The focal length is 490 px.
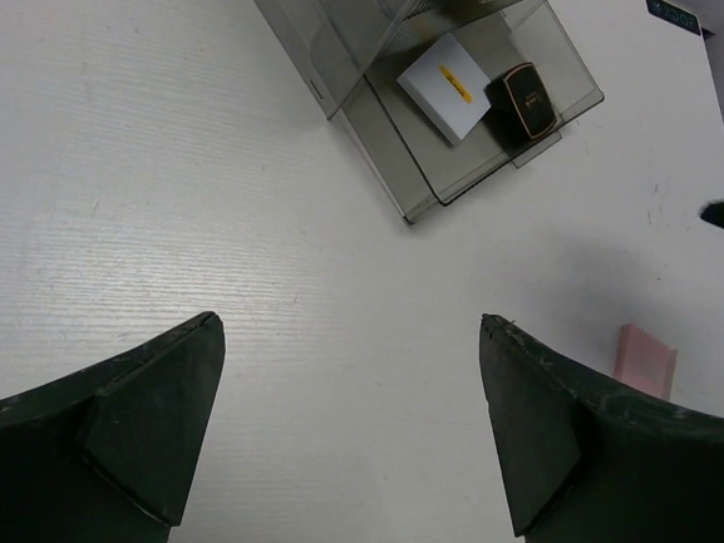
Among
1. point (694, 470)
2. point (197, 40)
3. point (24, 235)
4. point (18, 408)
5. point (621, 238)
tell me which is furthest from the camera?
point (621, 238)

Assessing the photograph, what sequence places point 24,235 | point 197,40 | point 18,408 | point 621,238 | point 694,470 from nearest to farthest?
point 694,470, point 18,408, point 24,235, point 197,40, point 621,238

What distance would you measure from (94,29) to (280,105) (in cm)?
13.1

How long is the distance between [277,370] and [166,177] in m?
0.15

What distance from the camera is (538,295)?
1.420 feet

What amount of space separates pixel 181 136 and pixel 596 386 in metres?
0.32

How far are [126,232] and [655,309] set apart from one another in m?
0.49

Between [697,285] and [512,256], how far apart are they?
256 mm

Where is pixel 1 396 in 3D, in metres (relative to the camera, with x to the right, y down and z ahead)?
(-0.192, 0.067, 0.262)

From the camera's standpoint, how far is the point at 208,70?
354mm

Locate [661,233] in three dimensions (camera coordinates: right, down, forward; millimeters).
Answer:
(325, -41, 526)

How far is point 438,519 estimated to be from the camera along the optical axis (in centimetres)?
34.5

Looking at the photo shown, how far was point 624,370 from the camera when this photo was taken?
17.42 inches

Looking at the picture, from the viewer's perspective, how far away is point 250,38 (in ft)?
1.23

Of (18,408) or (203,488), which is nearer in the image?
(18,408)

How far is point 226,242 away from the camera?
33.1 cm

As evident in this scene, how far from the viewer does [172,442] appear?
0.373 feet

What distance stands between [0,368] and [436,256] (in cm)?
29.4

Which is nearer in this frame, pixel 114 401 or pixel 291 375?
pixel 114 401

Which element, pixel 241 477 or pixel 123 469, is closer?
pixel 123 469

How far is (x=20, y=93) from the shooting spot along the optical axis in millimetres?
300

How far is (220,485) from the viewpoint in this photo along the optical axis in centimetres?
29.4

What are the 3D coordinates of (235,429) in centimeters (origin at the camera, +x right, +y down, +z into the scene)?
(-7.8, 9.8, 30.5)
